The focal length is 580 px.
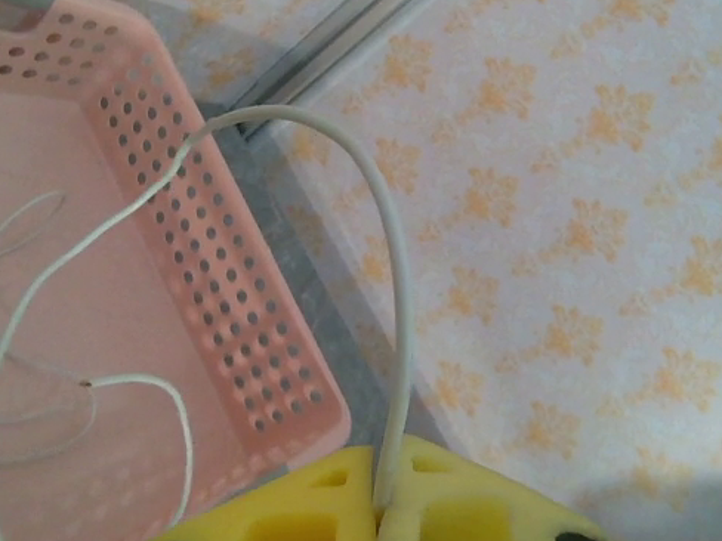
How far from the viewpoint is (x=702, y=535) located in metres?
0.486

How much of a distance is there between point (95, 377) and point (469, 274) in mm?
331

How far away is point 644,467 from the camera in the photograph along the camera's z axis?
49.7 centimetres

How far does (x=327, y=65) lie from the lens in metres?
0.535

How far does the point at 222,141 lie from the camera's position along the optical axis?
0.517m

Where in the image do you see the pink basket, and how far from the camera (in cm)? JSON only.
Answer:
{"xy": [233, 297], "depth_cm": 36.2}

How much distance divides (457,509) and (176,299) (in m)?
0.336

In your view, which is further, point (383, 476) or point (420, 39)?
point (420, 39)

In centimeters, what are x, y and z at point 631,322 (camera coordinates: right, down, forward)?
(22.6, 4.4, 47.9)

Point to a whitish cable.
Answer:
(403, 325)

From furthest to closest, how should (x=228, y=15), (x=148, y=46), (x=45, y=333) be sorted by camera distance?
(x=228, y=15)
(x=148, y=46)
(x=45, y=333)

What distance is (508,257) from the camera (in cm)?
51.6

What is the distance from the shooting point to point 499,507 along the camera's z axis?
0.231ft

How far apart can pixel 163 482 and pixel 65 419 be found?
6.3cm

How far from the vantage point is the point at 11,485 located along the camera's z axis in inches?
10.40

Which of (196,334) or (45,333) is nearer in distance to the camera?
(45,333)

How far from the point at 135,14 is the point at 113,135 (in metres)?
0.079

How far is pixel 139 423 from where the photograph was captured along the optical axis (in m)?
0.325

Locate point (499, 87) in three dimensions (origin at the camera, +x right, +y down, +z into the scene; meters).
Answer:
(0.119, -0.156, 0.489)
